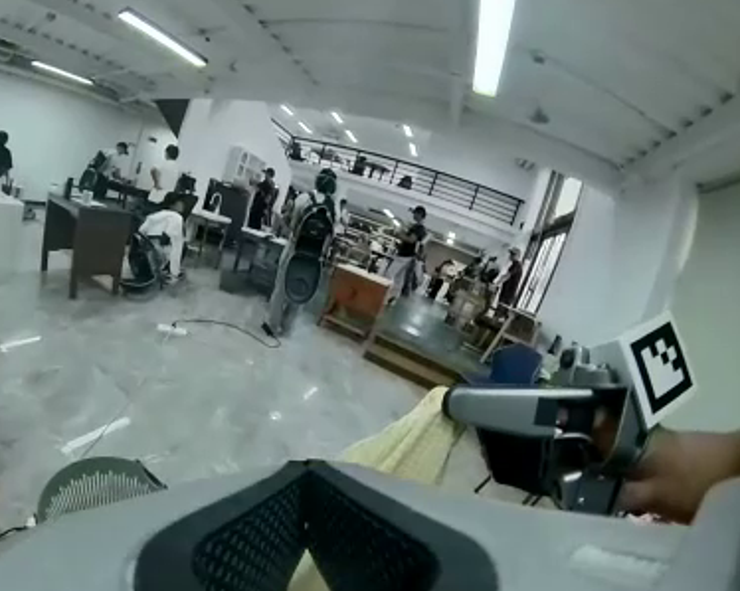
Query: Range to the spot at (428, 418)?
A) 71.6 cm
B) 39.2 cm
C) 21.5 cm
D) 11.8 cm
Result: C
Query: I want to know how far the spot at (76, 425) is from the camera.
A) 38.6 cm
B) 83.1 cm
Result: B
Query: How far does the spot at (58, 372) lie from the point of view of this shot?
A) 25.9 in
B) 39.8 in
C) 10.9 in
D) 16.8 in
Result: B
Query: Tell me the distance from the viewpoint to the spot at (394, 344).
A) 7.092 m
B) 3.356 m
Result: B
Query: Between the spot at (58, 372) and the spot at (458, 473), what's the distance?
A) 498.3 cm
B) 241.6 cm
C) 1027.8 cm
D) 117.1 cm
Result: B
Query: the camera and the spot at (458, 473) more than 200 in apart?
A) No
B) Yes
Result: A
